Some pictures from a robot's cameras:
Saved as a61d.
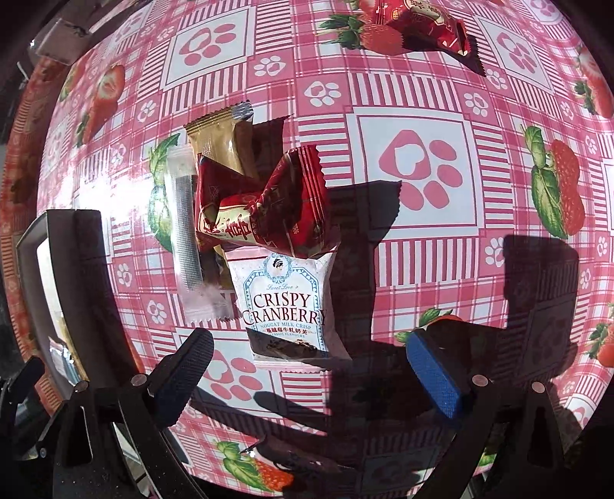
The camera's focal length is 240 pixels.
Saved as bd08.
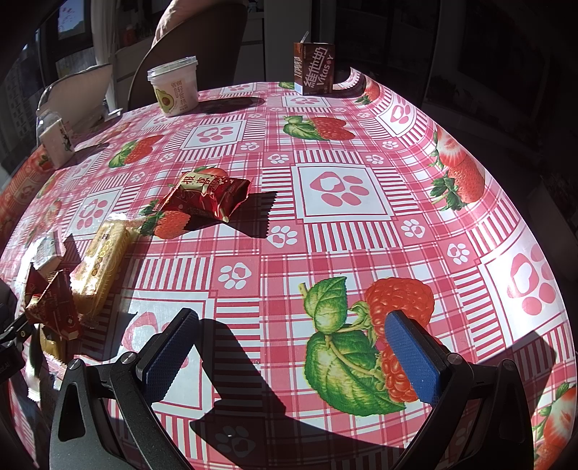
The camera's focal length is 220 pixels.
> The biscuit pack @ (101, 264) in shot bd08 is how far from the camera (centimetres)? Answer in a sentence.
It's roughly 11.9 centimetres from the lens.
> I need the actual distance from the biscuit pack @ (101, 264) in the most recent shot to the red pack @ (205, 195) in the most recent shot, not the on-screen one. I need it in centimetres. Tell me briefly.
About 9.7 centimetres.
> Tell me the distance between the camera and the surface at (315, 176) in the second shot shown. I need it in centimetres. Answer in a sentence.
I'd estimate 19.7 centimetres.
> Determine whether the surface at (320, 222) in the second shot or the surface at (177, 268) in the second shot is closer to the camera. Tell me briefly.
Looks like the surface at (177, 268) in the second shot.
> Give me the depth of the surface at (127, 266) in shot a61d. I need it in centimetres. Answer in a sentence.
It's 16.2 centimetres away.
